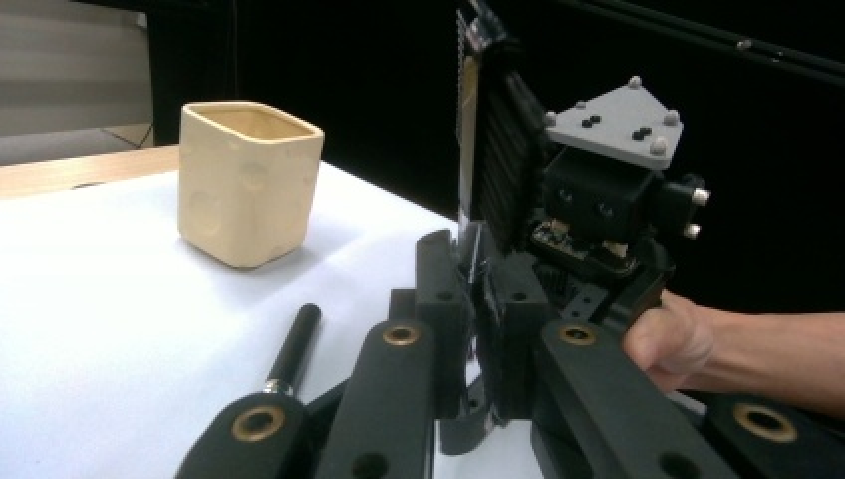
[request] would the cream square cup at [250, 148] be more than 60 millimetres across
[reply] Yes.
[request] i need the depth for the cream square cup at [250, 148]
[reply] Approximately 28.4 centimetres.
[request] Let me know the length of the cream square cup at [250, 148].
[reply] Approximately 13.7 centimetres.
